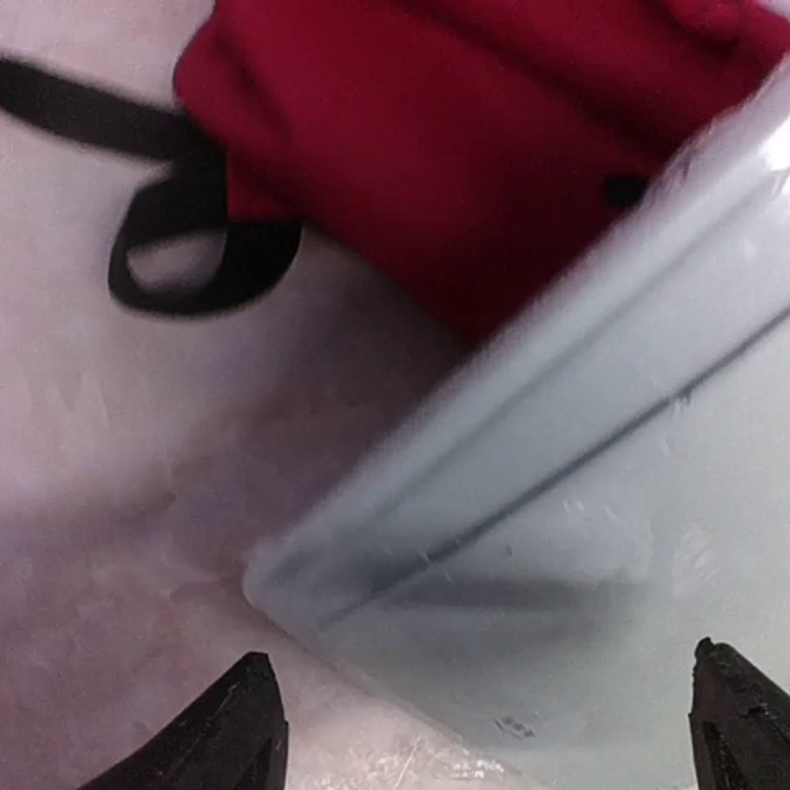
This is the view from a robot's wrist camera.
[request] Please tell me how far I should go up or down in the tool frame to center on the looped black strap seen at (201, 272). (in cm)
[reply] The gripper's vertical error to the looped black strap seen at (201, 272), expressed in its own frame, is 4.4 cm up.
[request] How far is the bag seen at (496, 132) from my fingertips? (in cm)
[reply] Straight-line range from the fingertips to the bag seen at (496, 132): 14.6 cm.
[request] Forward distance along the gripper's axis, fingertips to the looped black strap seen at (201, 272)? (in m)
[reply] Along the gripper's pointing direction, the looped black strap seen at (201, 272) lies ahead of the fingertips by 0.128 m.
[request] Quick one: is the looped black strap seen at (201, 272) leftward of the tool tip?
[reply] Yes.
